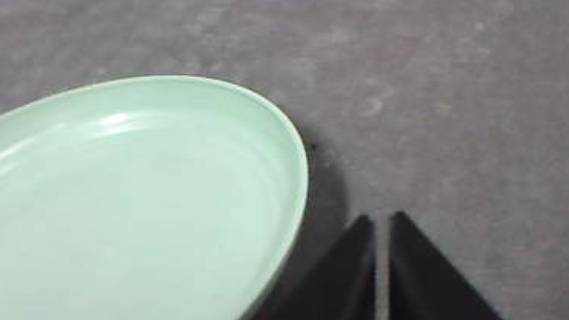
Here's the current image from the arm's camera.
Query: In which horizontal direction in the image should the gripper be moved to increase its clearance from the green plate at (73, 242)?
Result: right
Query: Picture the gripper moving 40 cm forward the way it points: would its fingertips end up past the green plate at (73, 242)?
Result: yes
